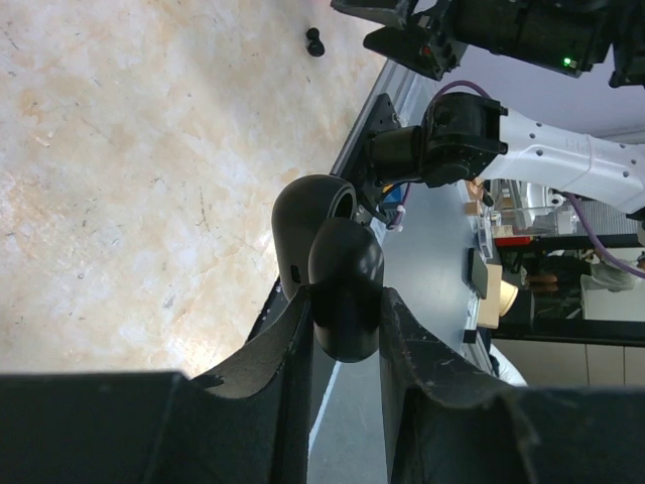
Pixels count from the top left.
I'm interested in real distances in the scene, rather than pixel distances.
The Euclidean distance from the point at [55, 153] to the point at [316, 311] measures 18.1 centimetres.
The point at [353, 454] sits 46.5 centimetres from the camera.
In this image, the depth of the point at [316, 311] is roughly 13.6 centimetres.
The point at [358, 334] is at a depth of 13.8 centimetres.
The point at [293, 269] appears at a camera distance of 15.6 centimetres.
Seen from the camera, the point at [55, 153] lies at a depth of 23.4 centimetres.
